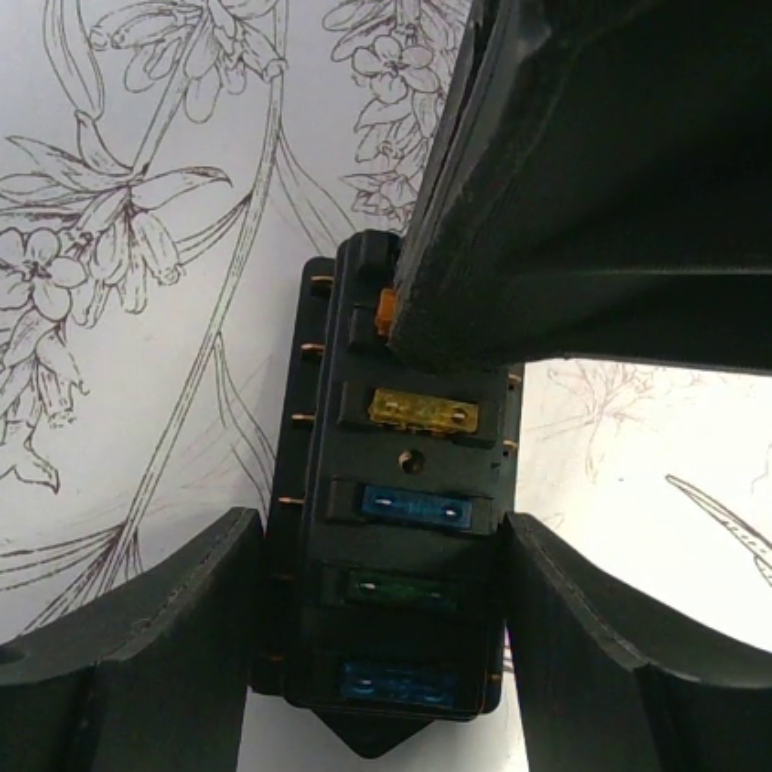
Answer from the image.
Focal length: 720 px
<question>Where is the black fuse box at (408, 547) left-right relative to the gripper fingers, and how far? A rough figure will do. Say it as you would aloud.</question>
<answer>one centimetre right</answer>
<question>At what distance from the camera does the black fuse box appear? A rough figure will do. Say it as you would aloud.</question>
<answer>thirteen centimetres</answer>
